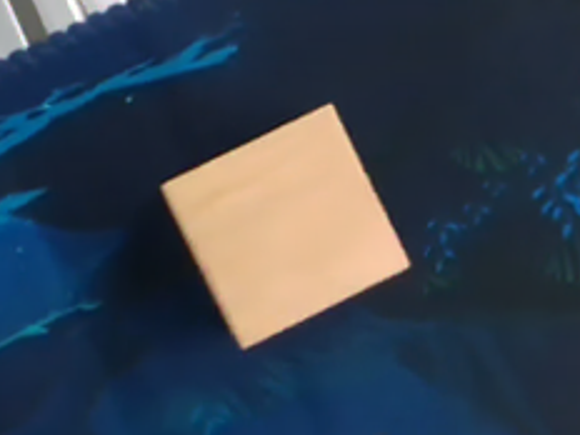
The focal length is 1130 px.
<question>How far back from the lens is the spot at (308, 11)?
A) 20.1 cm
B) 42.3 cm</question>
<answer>B</answer>
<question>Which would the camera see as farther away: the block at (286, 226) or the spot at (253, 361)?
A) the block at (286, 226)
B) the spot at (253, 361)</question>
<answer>B</answer>
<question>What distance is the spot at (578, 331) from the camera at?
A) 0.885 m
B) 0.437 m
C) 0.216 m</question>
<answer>B</answer>
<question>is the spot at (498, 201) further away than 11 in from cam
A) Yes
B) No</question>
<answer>A</answer>
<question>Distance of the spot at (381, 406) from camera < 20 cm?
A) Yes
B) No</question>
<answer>B</answer>
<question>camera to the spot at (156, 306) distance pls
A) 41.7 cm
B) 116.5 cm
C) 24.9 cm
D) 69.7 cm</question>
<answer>A</answer>
